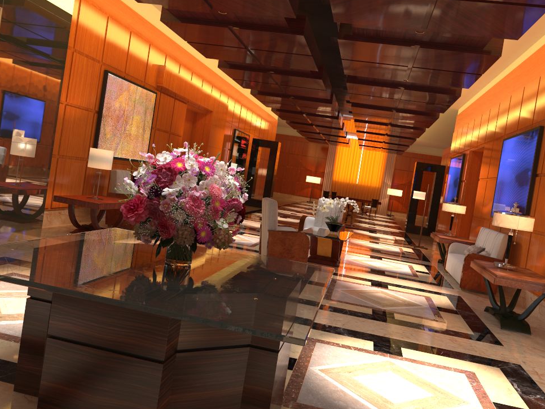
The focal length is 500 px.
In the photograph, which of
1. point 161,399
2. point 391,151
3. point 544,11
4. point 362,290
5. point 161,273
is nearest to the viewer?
point 161,399

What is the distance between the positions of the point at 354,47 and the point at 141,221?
18.2 feet

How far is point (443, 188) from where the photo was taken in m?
20.3

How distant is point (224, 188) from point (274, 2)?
393 centimetres

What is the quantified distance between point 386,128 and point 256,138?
4.93 m

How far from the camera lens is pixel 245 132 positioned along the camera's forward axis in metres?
17.9

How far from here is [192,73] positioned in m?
12.1

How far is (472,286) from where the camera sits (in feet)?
24.6

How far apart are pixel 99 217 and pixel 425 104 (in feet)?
23.0

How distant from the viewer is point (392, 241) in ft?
44.4

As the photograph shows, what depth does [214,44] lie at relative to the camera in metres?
8.25

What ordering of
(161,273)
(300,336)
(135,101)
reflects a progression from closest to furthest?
(300,336) → (161,273) → (135,101)

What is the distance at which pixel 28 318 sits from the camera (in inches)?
101

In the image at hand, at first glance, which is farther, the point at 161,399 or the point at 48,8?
the point at 48,8

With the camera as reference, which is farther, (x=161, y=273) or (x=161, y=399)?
(x=161, y=273)

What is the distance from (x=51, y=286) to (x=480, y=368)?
3474mm

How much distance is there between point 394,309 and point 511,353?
4.40 feet

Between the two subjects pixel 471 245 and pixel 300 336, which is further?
pixel 471 245

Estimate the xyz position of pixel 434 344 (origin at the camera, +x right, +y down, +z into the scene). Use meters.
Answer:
(1.47, 1.27, 4.57)

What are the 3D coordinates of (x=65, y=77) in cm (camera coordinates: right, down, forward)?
(-304, -187, 732)

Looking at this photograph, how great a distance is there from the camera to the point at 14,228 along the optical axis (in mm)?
6748

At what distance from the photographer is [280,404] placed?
111 inches

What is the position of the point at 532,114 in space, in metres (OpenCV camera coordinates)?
(4.09, -1.41, 7.76)
